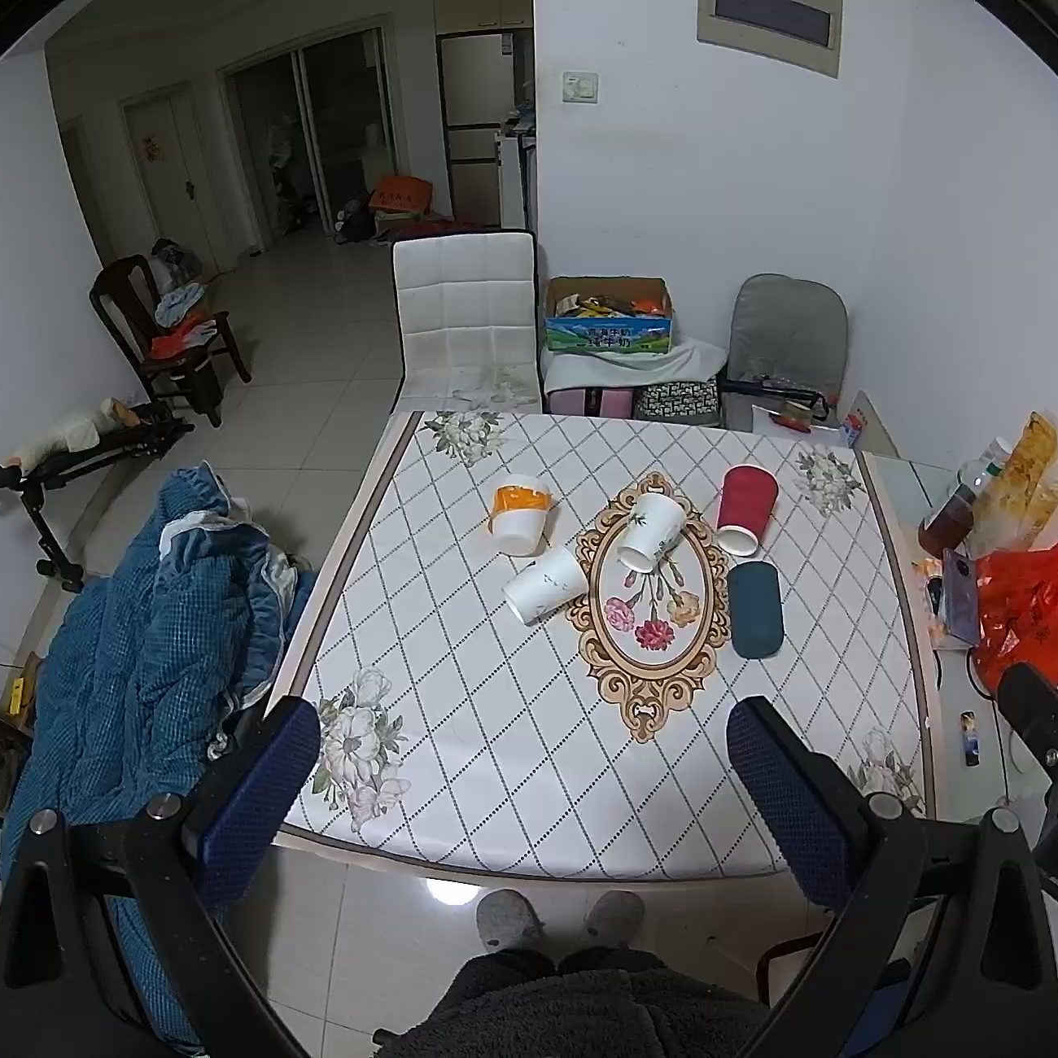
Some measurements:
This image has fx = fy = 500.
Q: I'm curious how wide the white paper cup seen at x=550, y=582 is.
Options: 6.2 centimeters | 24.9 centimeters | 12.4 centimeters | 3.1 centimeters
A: 6.2 centimeters
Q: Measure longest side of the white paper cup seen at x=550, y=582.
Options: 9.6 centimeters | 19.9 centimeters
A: 9.6 centimeters
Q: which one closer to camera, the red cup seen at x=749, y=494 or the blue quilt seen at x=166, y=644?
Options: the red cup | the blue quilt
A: the red cup
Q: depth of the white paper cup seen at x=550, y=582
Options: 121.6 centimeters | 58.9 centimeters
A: 58.9 centimeters
